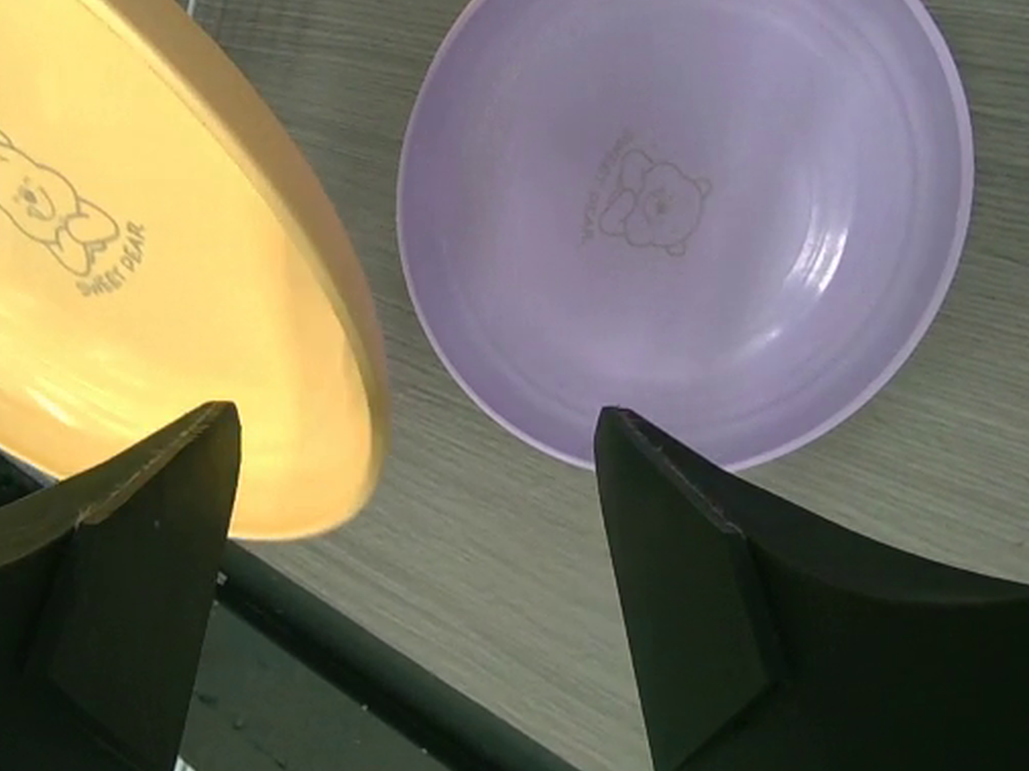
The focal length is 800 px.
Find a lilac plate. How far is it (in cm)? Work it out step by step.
Position in the image: (684, 182)
Opposite edges: (399, 181), (971, 181)
Size in pixels = 971 - 399 = 572 px
True size ≈ 19.6 cm
Depth = focal length × true size / size in pixels = 800 × 19.6 / 572 = 27.4 cm
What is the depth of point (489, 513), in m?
0.361
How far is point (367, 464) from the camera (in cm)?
17.5
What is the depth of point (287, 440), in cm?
20.2
